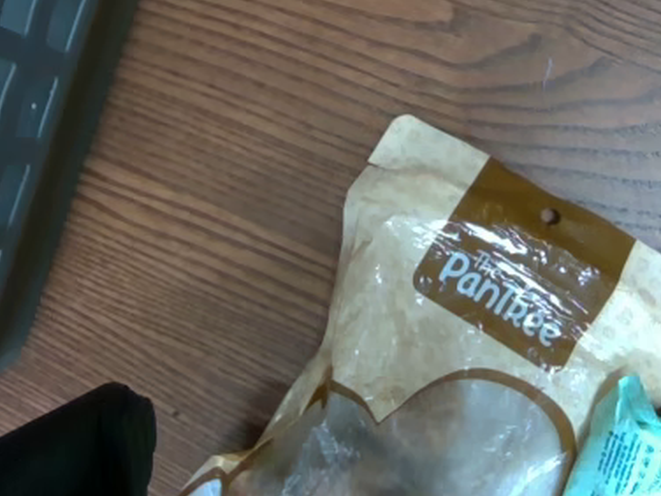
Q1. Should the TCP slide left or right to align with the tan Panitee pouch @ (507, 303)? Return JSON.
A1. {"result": "right"}

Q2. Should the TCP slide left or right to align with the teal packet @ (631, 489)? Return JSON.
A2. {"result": "right"}

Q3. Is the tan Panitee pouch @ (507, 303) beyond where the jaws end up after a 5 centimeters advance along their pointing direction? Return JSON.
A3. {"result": true}

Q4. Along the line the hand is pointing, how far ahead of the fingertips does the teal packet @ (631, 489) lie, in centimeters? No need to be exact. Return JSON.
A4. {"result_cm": 7}

